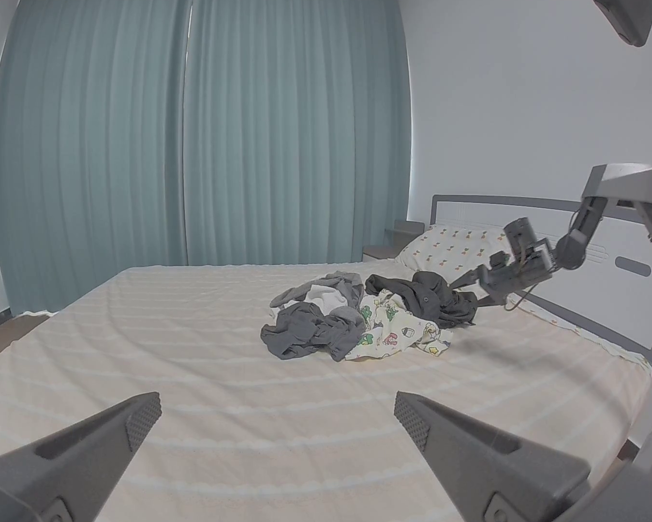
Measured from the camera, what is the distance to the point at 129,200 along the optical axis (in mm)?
1257

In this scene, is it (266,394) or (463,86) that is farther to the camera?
(463,86)

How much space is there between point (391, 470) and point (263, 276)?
1002mm

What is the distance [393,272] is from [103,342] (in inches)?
50.11

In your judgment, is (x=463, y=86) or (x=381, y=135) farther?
(x=381, y=135)

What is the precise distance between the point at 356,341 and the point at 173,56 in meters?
1.93

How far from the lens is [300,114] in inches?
61.05

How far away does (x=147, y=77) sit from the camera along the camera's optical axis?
1127 millimetres

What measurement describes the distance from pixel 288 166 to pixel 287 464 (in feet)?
5.27

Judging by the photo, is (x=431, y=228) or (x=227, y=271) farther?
(x=431, y=228)

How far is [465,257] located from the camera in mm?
1193

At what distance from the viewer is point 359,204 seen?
6.170ft

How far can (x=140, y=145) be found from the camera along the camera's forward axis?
121.3cm

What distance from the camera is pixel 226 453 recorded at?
0.928 feet

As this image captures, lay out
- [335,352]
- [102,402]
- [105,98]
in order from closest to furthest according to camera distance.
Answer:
1. [102,402]
2. [335,352]
3. [105,98]

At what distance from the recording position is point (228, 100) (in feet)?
4.47

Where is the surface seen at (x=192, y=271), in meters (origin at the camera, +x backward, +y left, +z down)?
(-1.192, 0.698, 0.051)

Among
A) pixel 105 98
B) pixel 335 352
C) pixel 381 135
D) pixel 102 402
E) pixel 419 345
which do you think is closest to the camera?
pixel 102 402

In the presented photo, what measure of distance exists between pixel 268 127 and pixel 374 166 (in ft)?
2.76

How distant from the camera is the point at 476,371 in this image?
0.52 m

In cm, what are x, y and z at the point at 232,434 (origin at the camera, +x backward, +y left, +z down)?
(-32.0, 13.5, 27.2)

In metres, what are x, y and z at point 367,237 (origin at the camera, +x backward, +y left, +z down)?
(-2.005, -0.333, -0.186)

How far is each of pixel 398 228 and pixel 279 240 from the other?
949 mm
